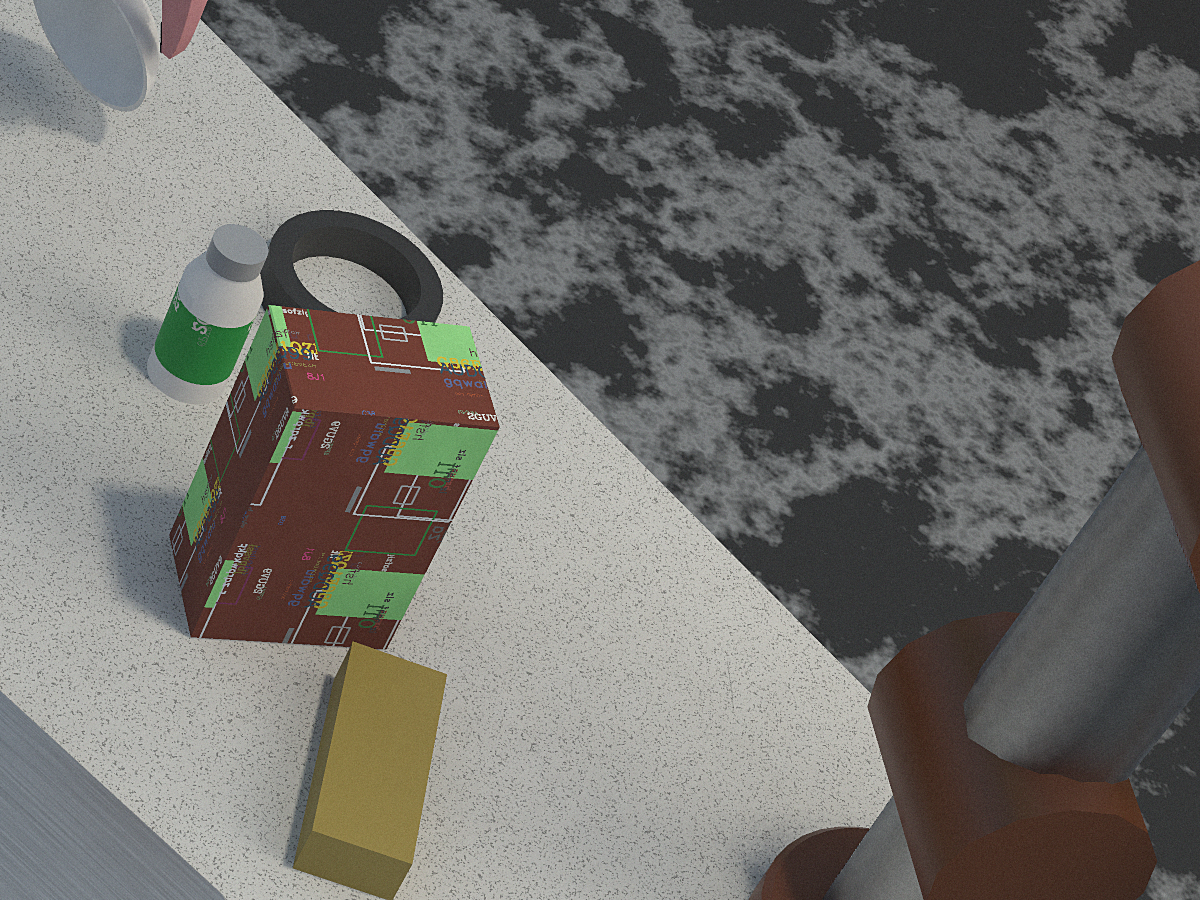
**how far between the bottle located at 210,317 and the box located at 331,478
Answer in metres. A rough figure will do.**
0.2 m.

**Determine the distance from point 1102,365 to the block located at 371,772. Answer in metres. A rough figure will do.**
1.9 m.

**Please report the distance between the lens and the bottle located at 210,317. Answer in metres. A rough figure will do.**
1.8 m.

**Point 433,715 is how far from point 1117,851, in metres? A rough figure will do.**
0.3 m.

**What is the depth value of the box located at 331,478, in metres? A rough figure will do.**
1.6 m.

